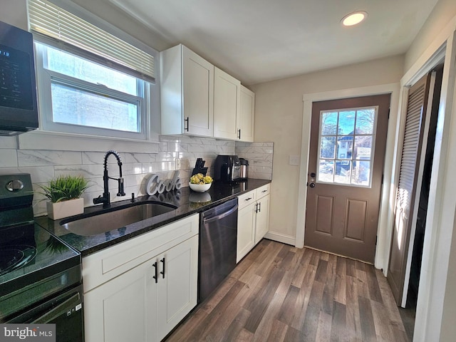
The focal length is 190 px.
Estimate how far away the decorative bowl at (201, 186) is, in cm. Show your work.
Endpoints: (188, 186), (210, 186)
True size ≈ 21.7 cm
Size in pixels = 210 − 188 = 22 px
Distance = focal length × true size ÷ size in pixels = 190 × 21.7 ÷ 22 = 187.4 cm
